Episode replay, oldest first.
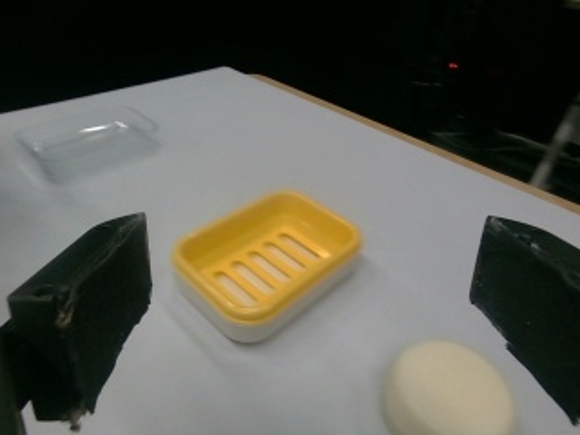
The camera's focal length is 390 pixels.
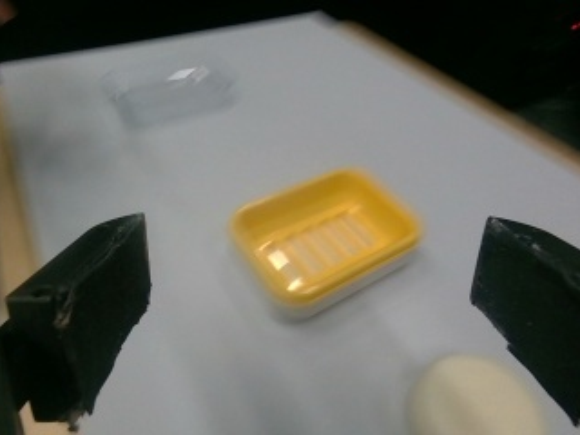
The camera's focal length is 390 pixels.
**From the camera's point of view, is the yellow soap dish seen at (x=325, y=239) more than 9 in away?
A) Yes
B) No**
A)

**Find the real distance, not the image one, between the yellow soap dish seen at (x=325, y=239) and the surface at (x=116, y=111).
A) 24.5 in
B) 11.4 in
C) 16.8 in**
B)

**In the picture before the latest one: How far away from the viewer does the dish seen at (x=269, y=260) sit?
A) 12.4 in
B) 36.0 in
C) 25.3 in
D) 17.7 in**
A)

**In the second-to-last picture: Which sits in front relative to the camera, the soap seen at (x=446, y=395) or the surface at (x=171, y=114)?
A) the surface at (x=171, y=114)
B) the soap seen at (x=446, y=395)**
B)

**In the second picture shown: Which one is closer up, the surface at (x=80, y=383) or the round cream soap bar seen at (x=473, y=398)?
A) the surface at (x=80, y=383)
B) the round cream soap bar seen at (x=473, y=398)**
A)

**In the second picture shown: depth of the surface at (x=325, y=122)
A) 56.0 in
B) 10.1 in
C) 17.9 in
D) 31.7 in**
C)

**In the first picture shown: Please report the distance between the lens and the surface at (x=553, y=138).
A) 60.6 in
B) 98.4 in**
A)

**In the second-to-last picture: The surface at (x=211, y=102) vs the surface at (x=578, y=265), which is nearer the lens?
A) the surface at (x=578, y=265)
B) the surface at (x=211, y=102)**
A)

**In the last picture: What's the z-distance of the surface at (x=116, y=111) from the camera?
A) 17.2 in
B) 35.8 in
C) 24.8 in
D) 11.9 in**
A)

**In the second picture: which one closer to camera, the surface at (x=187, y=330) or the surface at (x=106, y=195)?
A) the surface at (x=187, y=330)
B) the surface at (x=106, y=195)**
A)

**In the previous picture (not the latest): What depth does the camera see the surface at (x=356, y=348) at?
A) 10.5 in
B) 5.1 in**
A)

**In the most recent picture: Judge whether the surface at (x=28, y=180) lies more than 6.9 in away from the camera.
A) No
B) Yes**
B)

